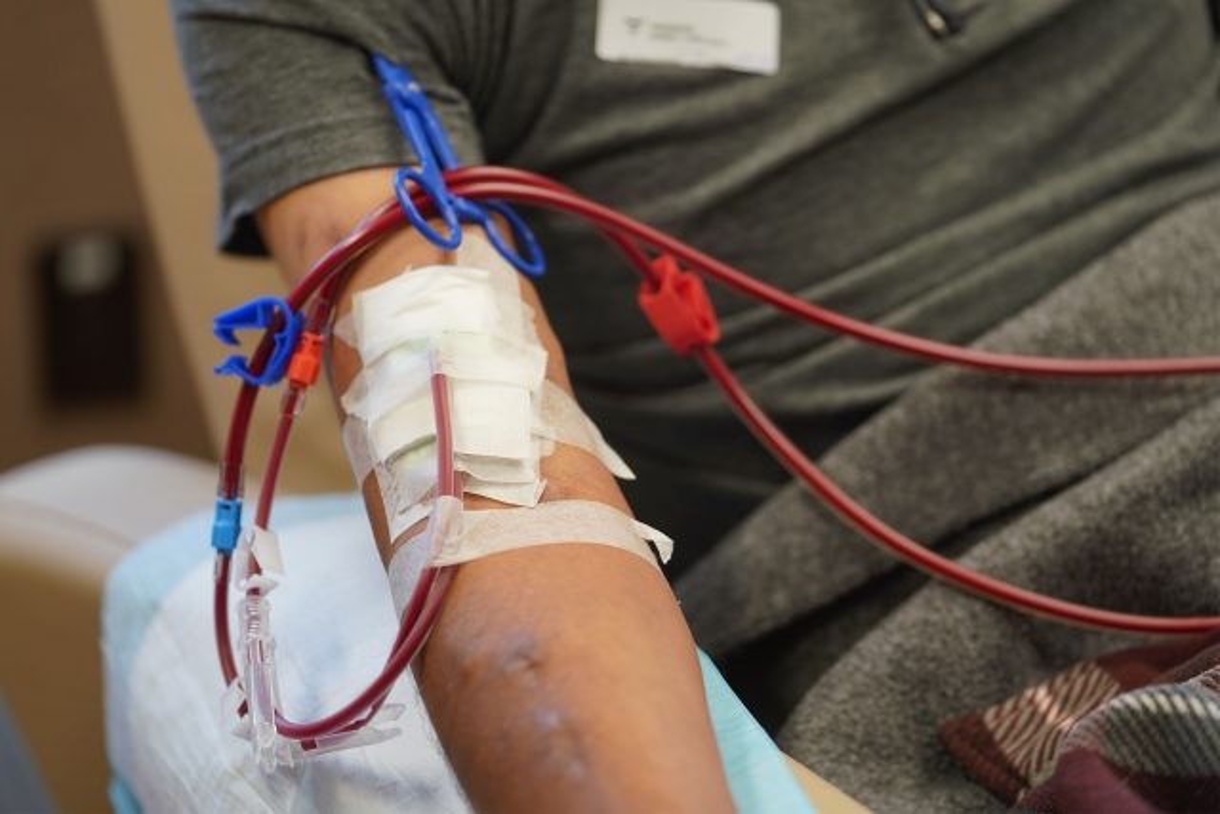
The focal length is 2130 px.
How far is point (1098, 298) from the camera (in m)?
1.171
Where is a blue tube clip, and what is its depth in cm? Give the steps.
Location: (260, 321)
Edges: (237, 376), (283, 300)
Apparent size = sqrt((283 - 237)**2 + (376 - 300)**2) = 89 px
Real size ~ 4.1 cm
Distance = focal length * real size / apparent size = 2130 * 4.1 / 89 = 98.1 cm
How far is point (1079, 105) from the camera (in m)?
1.251
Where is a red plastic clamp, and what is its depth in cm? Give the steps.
Location: (679, 307)
Edges: (654, 260), (700, 345)
Apparent size = sqrt((700 - 654)**2 + (345 - 260)**2) = 97 px
Real size ~ 5.0 cm
Distance = focal length * real size / apparent size = 2130 * 5.0 / 97 = 109.8 cm
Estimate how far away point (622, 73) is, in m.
1.168
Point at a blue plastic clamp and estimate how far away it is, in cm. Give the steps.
Location: (433, 178)
Edges: (374, 54), (527, 275)
Apparent size = sqrt((527 - 374)**2 + (275 - 54)**2) = 269 px
Real size ~ 13.2 cm
Distance = focal length * real size / apparent size = 2130 * 13.2 / 269 = 104.5 cm
